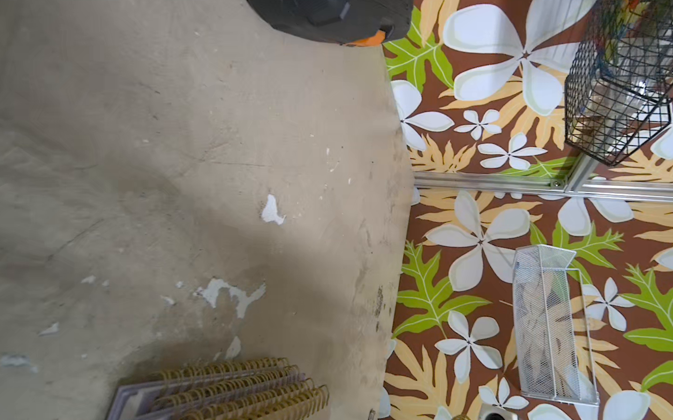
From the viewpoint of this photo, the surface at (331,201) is 34.3 cm away.
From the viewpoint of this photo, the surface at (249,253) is 23.0 cm away.
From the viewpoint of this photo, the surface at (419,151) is 70.8 cm away.
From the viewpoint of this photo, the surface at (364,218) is 47.4 cm away.
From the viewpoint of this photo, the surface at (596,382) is 50.3 cm away.
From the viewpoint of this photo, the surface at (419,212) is 75.2 cm away.
